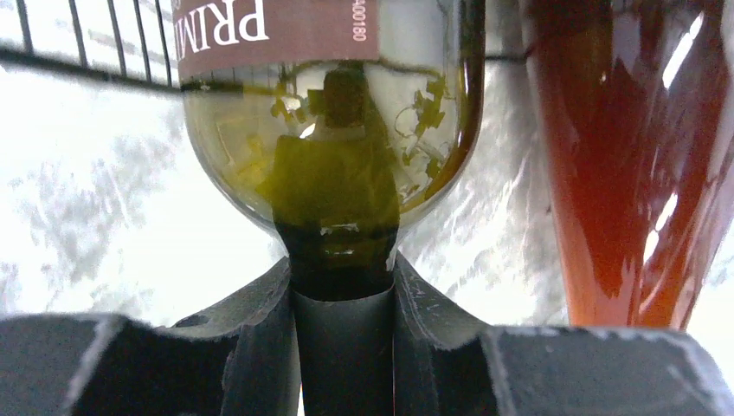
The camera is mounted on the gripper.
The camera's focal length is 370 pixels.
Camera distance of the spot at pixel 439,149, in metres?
0.090

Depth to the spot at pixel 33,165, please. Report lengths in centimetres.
13.6

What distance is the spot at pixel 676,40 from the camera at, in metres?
0.084

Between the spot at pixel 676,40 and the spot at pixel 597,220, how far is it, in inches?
2.0

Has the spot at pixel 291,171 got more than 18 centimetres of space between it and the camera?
no

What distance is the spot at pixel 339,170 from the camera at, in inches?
3.2

